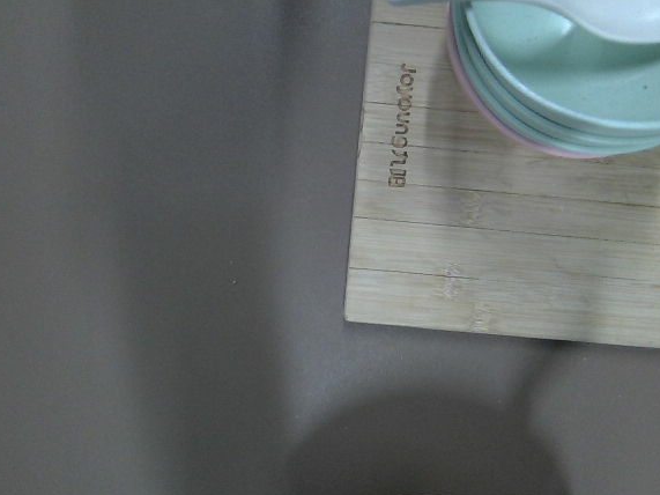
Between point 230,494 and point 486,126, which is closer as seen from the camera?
point 486,126

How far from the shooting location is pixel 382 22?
0.31m

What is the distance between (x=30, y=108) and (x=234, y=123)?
0.12m

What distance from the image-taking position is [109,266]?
0.34m

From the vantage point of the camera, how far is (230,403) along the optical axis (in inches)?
13.68

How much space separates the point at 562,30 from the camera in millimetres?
256

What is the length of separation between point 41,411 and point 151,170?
6.85 inches

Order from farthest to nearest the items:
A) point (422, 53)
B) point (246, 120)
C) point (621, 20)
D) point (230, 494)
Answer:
point (230, 494) → point (246, 120) → point (422, 53) → point (621, 20)

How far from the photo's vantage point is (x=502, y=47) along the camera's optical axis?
0.25 m

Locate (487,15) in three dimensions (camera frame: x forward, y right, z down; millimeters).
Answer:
(233, 68, -101)

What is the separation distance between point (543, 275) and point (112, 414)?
0.945 ft

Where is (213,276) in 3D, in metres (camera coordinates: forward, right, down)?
(0.340, -0.074, 0.019)

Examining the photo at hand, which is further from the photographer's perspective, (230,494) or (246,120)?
(230,494)

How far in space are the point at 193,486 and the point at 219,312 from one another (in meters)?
0.12

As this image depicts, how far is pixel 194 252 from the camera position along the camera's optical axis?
13.35 inches

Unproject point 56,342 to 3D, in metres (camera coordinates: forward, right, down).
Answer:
(0.346, -0.176, 0.061)

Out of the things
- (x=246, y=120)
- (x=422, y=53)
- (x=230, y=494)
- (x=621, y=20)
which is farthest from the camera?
(x=230, y=494)

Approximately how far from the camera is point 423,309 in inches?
12.81

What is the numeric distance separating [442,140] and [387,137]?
0.105 feet

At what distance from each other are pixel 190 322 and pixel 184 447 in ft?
0.28

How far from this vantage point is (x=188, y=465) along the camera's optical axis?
1.155 ft

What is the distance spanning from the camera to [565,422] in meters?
0.34

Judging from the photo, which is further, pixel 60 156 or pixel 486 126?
pixel 60 156
